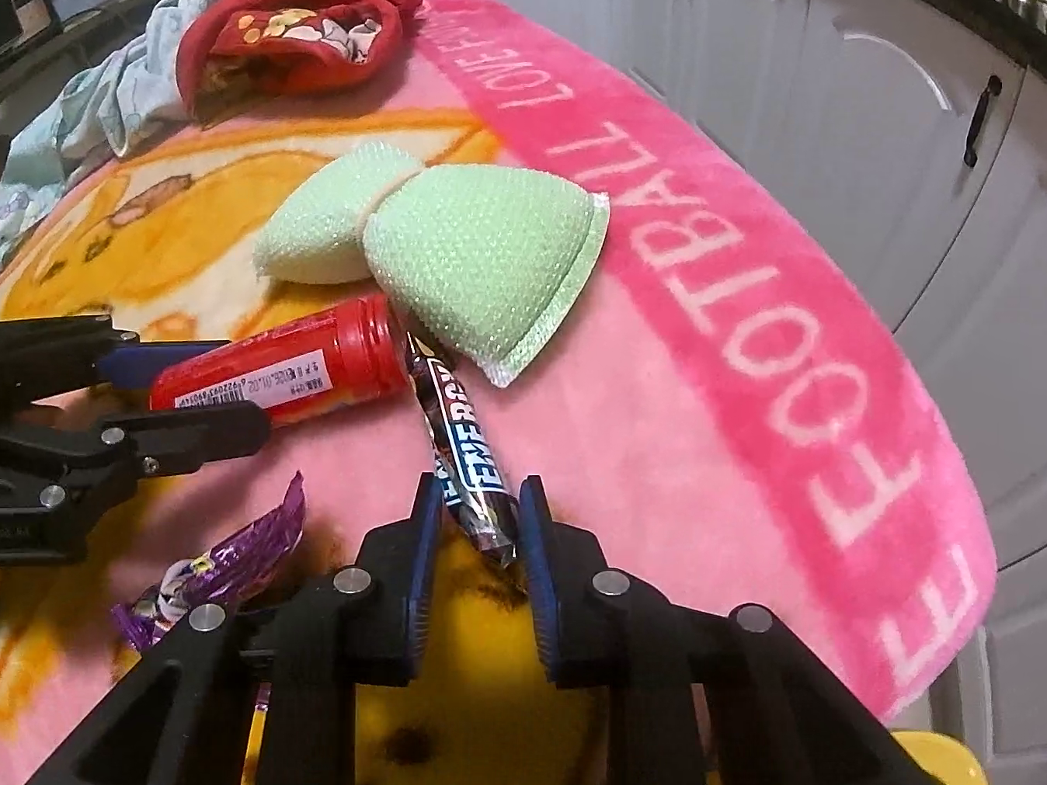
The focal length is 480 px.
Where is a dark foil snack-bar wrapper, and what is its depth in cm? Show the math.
Location: (465, 449)
Endpoints: (435, 460), (484, 438)
Apparent size = sqrt((484 - 435)^2 + (460 - 438)^2) = 54 px
True size: about 1.4 cm
Distance from the camera = focal length * true size / apparent size = 480 * 1.4 / 54 = 12.4 cm
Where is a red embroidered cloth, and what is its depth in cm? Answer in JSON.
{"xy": [296, 33], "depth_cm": 24.4}
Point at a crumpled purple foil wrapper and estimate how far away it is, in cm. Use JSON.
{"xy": [212, 570], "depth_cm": 9.7}
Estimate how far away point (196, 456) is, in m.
0.12
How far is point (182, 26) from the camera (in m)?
0.31
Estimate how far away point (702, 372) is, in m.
0.14
